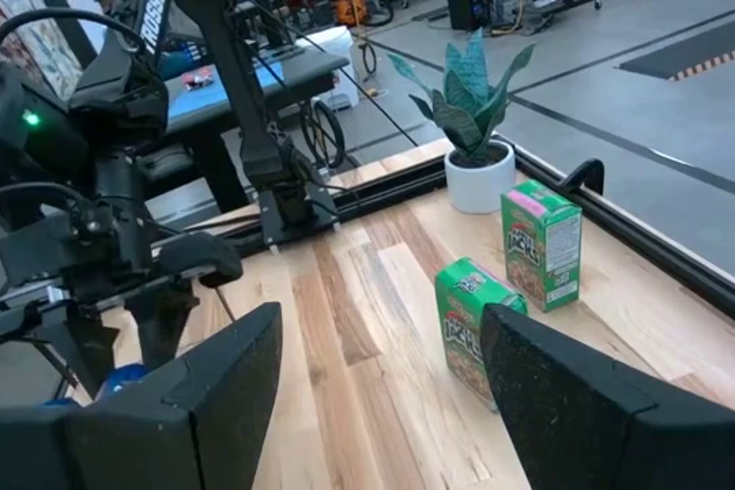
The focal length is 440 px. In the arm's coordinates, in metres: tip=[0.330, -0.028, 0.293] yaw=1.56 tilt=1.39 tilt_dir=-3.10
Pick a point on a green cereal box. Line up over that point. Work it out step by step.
Green cereal box: pixel (542, 217)
Where the gripper would land: below the picture
Offset right in the picture ≈ 0.138 m
Offset up in the picture ≈ 0.288 m
Picture right, in the arm's axes = (cos(yaw), sin(yaw)) = (cos(1.56), sin(1.56)) = (0.011, 1.000)
Picture up, in the arm's axes = (-sin(yaw), cos(yaw)) = (-1.000, 0.011)
Move = offset right × picture right + offset up × picture up = 0.138 × (0.011, 1.000) + 0.288 × (-1.000, 0.011) = (-0.286, 0.141) m
Goal = tip + move = (0.330, -0.028) + (-0.286, 0.141) = (0.044, 0.113) m
Length of the move = √((-0.286)² + 0.141²) = 0.319 m
Already lined up (within 0.02 m)? 0.319 ≥ 0.02, so no
